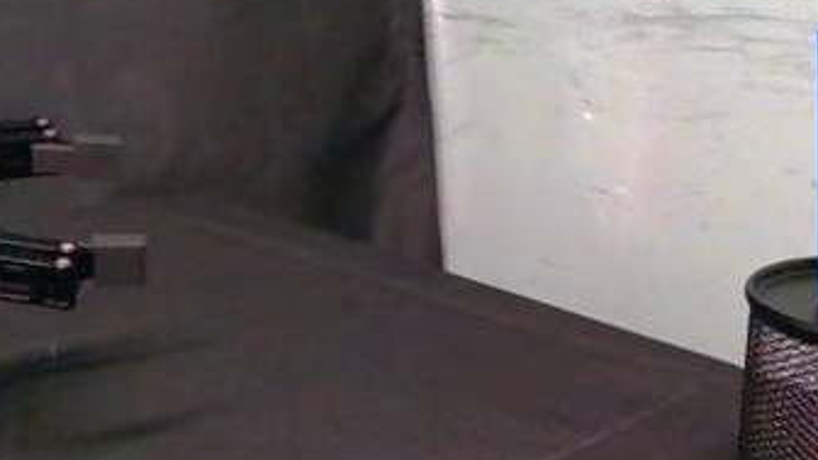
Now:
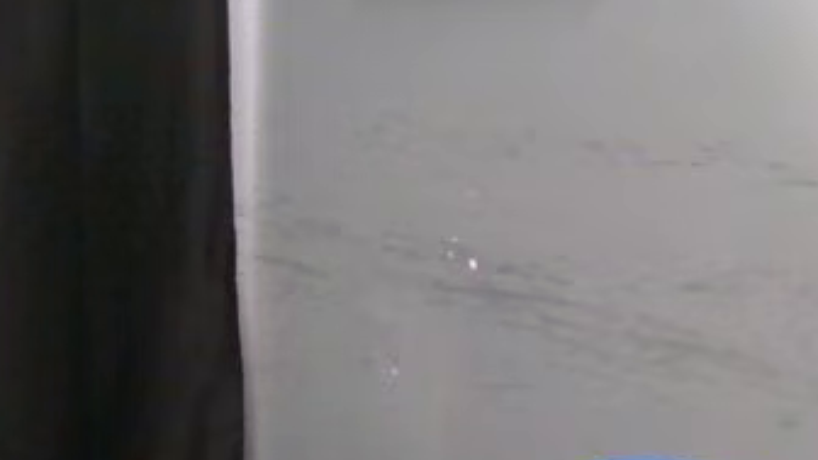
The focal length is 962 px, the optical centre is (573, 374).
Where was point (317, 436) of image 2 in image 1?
[514, 191]
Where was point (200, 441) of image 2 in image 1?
[405, 202]
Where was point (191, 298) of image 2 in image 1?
[386, 58]
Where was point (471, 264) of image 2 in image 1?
out of view
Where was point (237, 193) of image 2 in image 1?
out of view
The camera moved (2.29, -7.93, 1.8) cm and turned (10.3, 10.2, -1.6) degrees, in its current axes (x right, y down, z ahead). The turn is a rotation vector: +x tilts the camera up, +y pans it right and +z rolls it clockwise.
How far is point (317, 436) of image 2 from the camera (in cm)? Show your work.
In image 1: (514, 191)
Lens distortion: small
Without the rotation = (514, 191) rotated by (-10.3, -10.2, 1.6) degrees = (343, 360)
Parallax in y = 360 - 436 = -76 px
Pixels from centre = 360 - 374 = -14 px
Depth = (focal length * move down - pixels from centre * move ahead) / parallax = (962 * (-7.93) - (-14) * 1.8) / (-76) = (-7628.66 - (-25.2)) / (-76) = -7603.46 / (-76) = 100.0 cm
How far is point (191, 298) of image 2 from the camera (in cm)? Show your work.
In image 1: (386, 58)
Lens distortion: small
Without the rotation = (386, 58) rotated by (-10.3, -10.2, 1.6) degrees = (219, 223)
Parallax in y = 223 - 298 = -75 px
Pixels from centre = 223 - 374 = -151 px
Depth = (focal length * move down - pixels from centre * move ahead) / parallax = (962 * (-7.93) - (-151) * 1.8) / (-75) = (-7628.66 - (-271.8)) / (-75) = -7356.86 / (-75) = 98.1 cm
